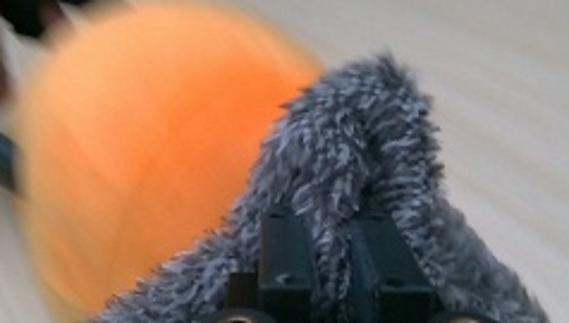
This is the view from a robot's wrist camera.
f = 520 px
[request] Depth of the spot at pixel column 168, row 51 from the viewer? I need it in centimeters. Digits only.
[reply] 15.3
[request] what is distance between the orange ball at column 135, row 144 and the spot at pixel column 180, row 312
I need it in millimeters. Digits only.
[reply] 72
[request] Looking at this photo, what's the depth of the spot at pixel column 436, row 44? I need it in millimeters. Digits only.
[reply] 354
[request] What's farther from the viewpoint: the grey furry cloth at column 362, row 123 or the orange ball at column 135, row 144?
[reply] orange ball
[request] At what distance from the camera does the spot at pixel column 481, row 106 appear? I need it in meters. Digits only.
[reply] 0.294
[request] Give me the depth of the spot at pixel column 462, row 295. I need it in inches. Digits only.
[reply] 3.7
